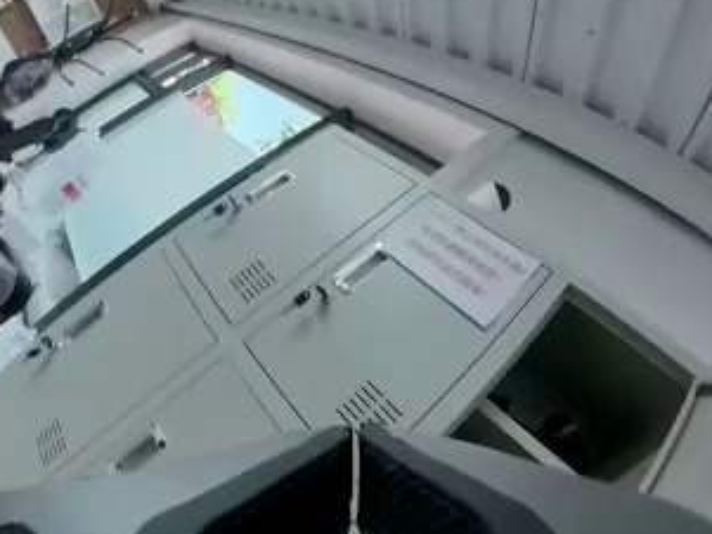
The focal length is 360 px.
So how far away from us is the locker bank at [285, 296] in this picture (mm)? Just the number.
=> 563
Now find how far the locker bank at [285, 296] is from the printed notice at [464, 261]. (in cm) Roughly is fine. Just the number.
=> 29
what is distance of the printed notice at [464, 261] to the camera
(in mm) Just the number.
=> 560
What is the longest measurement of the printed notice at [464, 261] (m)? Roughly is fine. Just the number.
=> 0.25
